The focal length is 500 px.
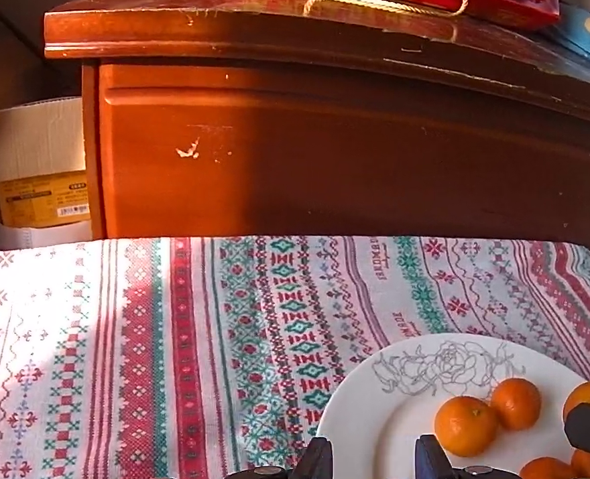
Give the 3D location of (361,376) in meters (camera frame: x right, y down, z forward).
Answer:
(0.035, 0.073, 0.259)

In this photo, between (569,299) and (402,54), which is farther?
(569,299)

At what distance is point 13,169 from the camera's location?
432 mm

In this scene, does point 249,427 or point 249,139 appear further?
point 249,139

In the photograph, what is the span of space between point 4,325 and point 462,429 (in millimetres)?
277

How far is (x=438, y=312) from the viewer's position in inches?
13.10

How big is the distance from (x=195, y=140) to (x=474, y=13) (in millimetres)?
350

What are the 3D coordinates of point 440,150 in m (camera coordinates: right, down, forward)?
(0.102, -0.067, 0.349)

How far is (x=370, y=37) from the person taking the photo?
283mm

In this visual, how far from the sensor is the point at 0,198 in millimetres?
464

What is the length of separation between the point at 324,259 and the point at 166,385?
146 mm

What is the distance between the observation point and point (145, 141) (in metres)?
0.322

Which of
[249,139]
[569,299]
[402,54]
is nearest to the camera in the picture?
[402,54]

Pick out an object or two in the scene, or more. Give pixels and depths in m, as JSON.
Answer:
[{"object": "plate", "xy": [364, 423], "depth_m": 0.238}]

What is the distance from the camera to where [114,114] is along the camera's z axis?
30.9 centimetres

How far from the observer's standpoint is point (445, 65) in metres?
0.296

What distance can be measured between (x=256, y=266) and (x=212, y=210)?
0.055 metres

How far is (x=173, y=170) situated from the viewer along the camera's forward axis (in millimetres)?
336
